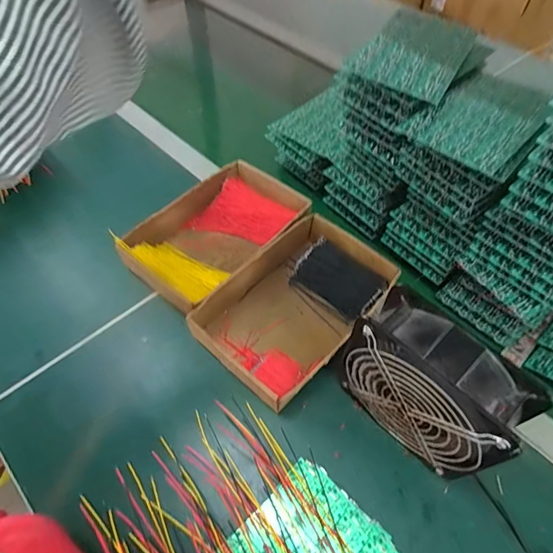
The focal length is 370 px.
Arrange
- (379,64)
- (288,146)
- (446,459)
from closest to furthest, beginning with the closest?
(446,459), (379,64), (288,146)

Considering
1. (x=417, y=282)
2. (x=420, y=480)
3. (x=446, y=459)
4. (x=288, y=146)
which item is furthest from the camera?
(x=288, y=146)

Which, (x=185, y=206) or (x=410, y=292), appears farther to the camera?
(x=185, y=206)

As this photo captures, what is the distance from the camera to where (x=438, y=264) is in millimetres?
475

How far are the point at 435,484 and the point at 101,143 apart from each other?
704 mm

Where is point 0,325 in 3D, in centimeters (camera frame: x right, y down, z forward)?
(-37.8, 6.9, 52.6)

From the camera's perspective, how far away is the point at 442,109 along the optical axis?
1.315ft

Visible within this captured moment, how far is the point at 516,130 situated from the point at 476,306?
202 millimetres

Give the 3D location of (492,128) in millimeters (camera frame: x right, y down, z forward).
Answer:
(217, -147, 377)

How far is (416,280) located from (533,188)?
193 millimetres

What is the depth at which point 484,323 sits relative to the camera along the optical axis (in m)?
0.455

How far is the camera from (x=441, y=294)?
48.4cm

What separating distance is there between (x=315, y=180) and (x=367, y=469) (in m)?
0.428

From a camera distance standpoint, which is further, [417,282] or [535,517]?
[417,282]

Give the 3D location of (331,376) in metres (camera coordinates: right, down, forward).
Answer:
(0.064, 0.115, 0.413)

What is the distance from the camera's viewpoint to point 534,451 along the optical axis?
1.194ft

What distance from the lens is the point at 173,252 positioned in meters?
0.520

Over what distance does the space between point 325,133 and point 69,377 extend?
481 millimetres

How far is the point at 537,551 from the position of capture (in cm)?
31.1

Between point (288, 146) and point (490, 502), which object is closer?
point (490, 502)

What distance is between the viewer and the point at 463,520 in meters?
0.331

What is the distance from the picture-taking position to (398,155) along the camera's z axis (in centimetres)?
45.0

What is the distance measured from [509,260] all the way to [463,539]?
11.11 inches
